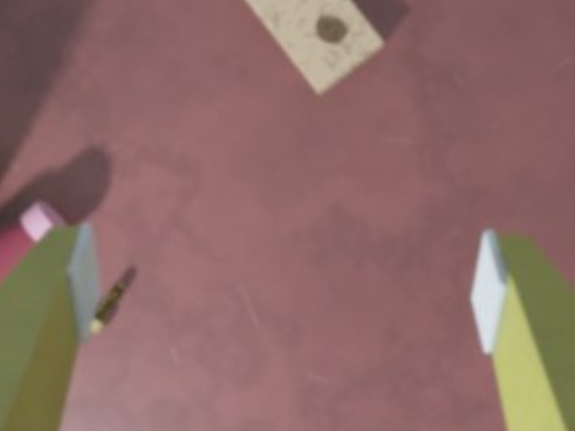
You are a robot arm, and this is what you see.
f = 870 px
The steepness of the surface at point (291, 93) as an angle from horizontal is 0 deg.
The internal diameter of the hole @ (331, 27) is 0.020 meters.
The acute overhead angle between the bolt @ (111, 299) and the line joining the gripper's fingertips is 57 deg.
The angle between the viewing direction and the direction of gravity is 3 deg.
